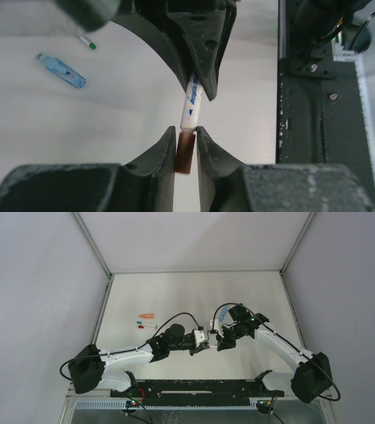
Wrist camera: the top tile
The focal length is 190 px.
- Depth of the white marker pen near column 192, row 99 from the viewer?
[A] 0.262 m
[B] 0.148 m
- B
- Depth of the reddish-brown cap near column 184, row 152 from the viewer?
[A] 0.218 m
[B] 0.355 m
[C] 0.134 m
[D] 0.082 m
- C
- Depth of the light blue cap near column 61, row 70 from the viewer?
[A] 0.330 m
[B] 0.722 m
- A
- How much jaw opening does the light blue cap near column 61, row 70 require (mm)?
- 25 mm
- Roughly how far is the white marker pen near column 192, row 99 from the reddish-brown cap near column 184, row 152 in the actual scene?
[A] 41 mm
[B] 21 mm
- A
